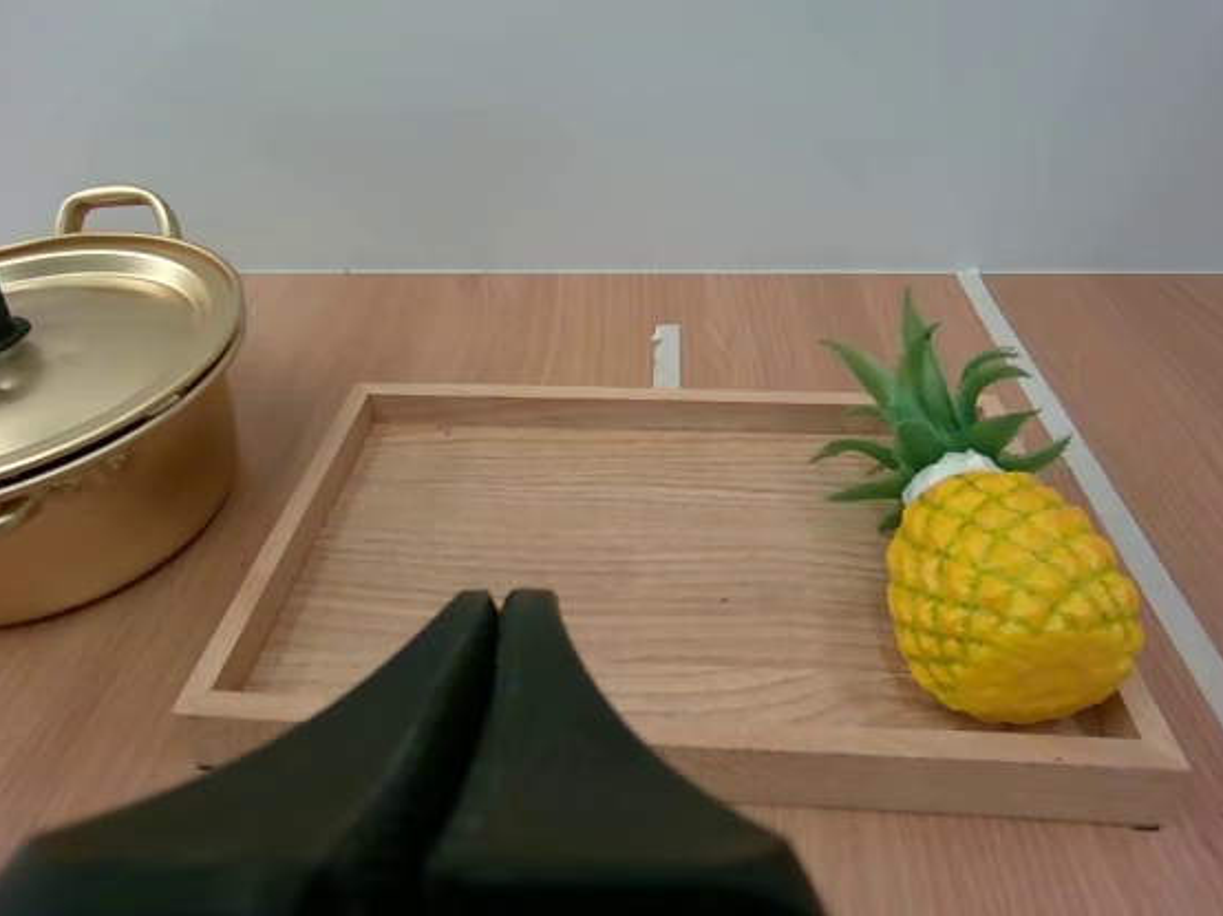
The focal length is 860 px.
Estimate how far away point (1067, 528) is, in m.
0.217
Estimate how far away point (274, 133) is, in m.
0.452
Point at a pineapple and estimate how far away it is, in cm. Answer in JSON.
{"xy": [1014, 605], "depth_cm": 20.5}
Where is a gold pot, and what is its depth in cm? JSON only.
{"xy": [60, 424], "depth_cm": 26.4}
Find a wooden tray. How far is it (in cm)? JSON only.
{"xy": [718, 590], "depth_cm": 27.9}
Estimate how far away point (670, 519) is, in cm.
30.7
